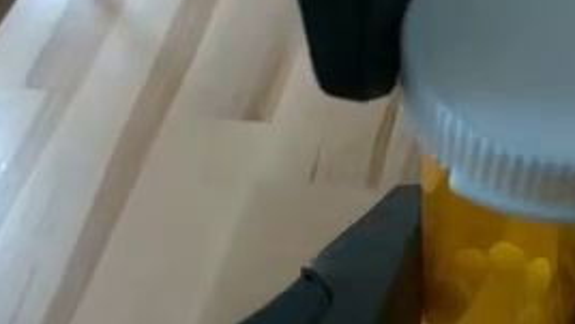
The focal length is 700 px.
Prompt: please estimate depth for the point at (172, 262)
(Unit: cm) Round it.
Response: 25 centimetres

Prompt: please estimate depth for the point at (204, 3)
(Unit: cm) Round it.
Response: 31 centimetres

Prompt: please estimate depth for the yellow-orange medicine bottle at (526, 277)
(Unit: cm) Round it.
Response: 8 centimetres

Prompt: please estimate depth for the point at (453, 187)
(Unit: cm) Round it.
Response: 6 centimetres

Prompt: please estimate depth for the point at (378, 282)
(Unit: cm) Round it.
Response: 7 centimetres

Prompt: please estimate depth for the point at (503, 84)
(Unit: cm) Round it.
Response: 6 centimetres

